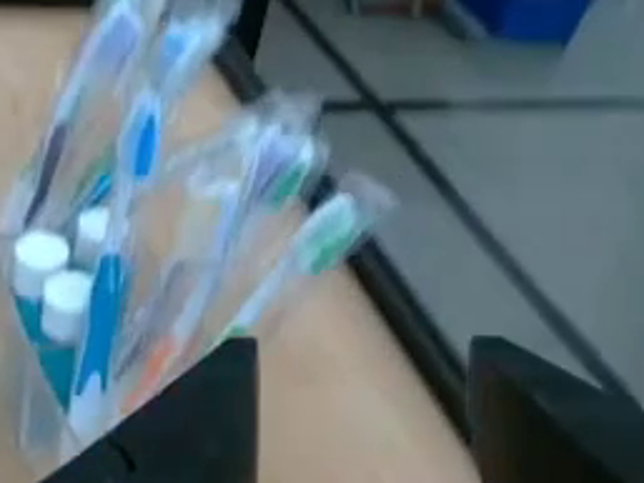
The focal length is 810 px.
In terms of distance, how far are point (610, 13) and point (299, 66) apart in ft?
6.213

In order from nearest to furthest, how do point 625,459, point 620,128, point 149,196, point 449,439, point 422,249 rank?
1. point 625,459
2. point 149,196
3. point 449,439
4. point 422,249
5. point 620,128

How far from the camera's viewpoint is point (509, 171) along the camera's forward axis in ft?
7.874

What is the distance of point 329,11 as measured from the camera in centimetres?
289.6

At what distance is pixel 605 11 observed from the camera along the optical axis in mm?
3735

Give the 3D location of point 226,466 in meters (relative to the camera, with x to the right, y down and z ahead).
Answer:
(-0.009, 0.022, 0.077)

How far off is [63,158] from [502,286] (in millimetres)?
1705

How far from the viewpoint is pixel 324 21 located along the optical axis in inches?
111.40

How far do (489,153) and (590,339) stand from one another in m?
0.737

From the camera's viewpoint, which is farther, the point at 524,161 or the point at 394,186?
the point at 524,161

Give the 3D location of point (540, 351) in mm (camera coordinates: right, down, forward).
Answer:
(480, 244, 1822)

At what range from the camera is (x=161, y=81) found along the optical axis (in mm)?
317

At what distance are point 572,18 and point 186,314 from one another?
3.246 metres

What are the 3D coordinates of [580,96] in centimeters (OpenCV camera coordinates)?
(92.4, -52.4, 294.8)

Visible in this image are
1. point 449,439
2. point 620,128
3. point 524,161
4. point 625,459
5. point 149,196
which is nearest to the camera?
point 625,459

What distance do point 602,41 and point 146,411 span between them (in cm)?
365.5

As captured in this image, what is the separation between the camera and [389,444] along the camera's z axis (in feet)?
1.435

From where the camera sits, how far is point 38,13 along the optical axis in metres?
0.664

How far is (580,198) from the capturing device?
238.7cm

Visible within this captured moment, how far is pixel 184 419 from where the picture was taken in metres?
0.078

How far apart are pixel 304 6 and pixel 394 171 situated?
3.132ft

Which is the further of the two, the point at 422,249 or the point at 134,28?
the point at 422,249

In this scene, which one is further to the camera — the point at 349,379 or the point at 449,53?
the point at 449,53
